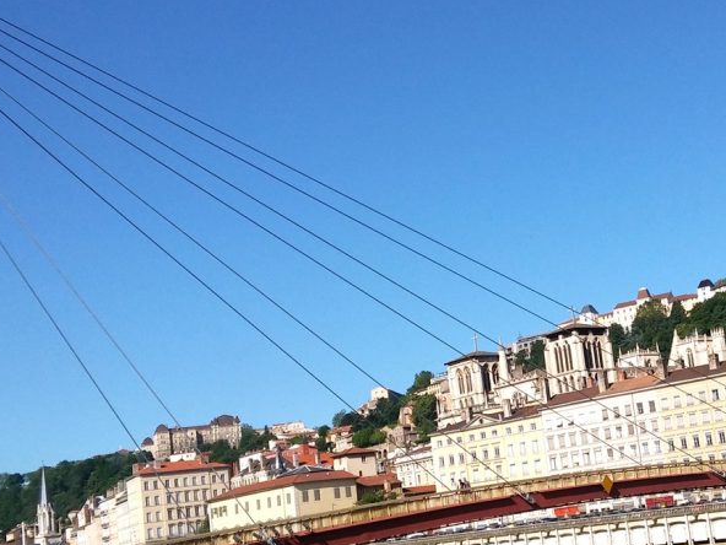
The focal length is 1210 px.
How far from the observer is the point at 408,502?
1406 inches

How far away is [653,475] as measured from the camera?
134 ft

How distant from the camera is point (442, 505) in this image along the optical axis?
3648 centimetres

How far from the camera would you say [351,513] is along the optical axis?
35.1m

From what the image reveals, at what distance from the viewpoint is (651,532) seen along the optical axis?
7803cm

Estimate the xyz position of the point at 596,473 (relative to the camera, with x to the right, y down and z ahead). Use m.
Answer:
(7.67, 6.58, 39.50)

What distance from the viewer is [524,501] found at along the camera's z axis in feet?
122

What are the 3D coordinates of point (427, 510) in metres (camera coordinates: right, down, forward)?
(1.93, 7.09, 35.98)

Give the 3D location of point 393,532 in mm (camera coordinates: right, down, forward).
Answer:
(890, 7672, 35586)

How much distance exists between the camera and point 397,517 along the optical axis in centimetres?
3551

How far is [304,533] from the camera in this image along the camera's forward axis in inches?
1343

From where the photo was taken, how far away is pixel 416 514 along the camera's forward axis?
118 ft
